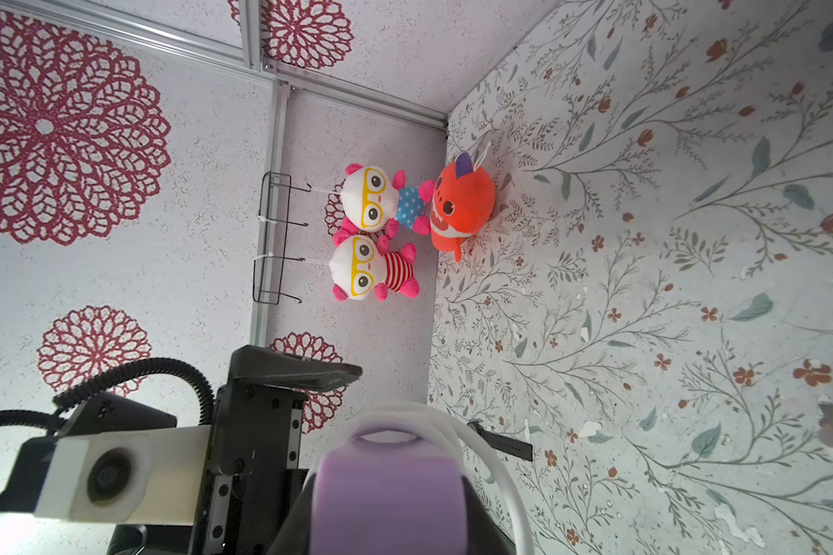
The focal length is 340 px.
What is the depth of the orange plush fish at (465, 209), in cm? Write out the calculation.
Real size ≈ 9.8 cm
Edge pixels: (434, 188), (485, 223)
Size in pixels = √((485 − 434)² + (223 − 188)²) = 62 px
Depth = focal length × real size ÷ size in pixels = 340 × 9.8 ÷ 62 = 53.7 cm
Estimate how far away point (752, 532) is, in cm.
25.2
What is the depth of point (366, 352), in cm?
79.4
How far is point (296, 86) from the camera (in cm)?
71.5
